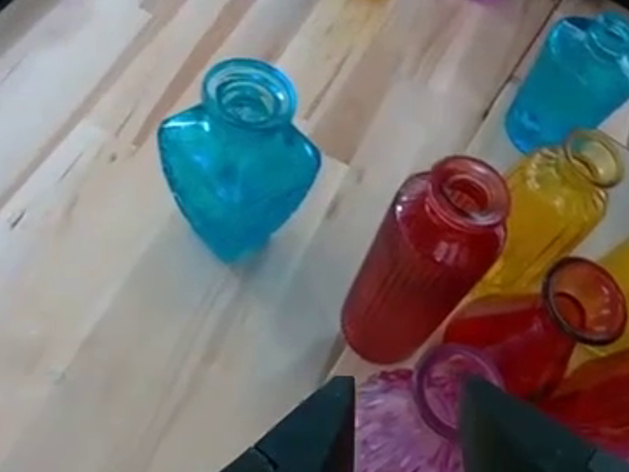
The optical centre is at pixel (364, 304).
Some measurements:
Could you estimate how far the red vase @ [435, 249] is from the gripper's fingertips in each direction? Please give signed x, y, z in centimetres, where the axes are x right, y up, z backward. (2.0, 4.2, -13.0)
